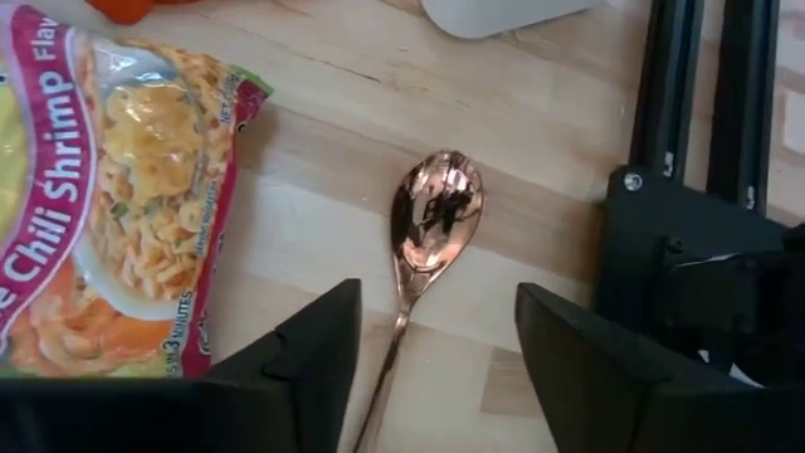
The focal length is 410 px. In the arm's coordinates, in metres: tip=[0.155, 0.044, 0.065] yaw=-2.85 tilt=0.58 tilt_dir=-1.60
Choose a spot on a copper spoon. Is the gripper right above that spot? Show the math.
Copper spoon: pixel (421, 252)
Where the gripper would land: (389, 300)
Error right in the picture ~ 0.013 m
Error up in the picture ~ 0.021 m
Picture right, in the arm's axes = (cos(yaw), sin(yaw)) = (cos(-2.85), sin(-2.85)) = (-0.958, -0.287)
Picture up, in the arm's axes = (-sin(yaw), cos(yaw)) = (0.287, -0.958)
Move = error right * picture right + error up * picture up = 0.013 * (-0.958, -0.287) + 0.021 * (0.287, -0.958) = (-0.006, -0.024) m
New position = tip + move = (0.155, 0.044) + (-0.006, -0.024) = (0.149, 0.020) m
Length of the move = sqrt((-0.006)**2 + (-0.024)**2) = 0.025 m
Lined up (within 0.02 m)? 0.025 >= 0.02, so no
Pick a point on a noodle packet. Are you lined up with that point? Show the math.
Noodle packet: pixel (113, 200)
Where the gripper would land: (389, 300)
Error right in the picture ~ -0.101 m
Error up in the picture ~ 0.032 m
Picture right, in the arm's axes = (cos(yaw), sin(yaw)) = (cos(-2.85), sin(-2.85)) = (-0.958, -0.287)
Picture up, in the arm's axes = (-sin(yaw), cos(yaw)) = (0.287, -0.958)
Move = error right * picture right + error up * picture up = -0.101 * (-0.958, -0.287) + 0.032 * (0.287, -0.958) = (0.106, -0.002) m
New position = tip + move = (0.155, 0.044) + (0.106, -0.002) = (0.261, 0.042) m
Length of the move = sqrt(0.106**2 + (-0.002)**2) = 0.106 m
Lined up (within 0.02 m)? 0.106 >= 0.02, so no
